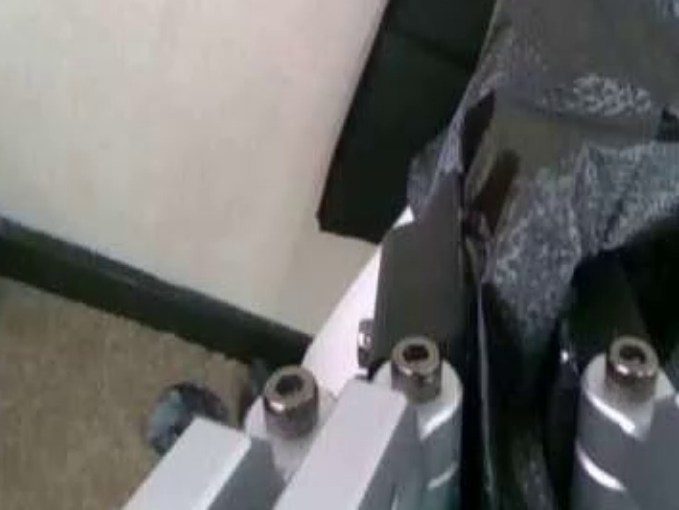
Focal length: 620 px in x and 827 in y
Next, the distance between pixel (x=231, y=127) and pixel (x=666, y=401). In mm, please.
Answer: 371
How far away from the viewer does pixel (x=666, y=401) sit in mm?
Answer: 74
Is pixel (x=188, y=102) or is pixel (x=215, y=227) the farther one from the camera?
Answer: pixel (x=215, y=227)
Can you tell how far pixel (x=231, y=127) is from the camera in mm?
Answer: 420
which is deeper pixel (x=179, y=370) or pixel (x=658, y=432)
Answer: pixel (x=179, y=370)
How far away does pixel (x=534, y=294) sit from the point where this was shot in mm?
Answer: 98
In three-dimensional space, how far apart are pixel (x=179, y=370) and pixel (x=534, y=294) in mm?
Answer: 491
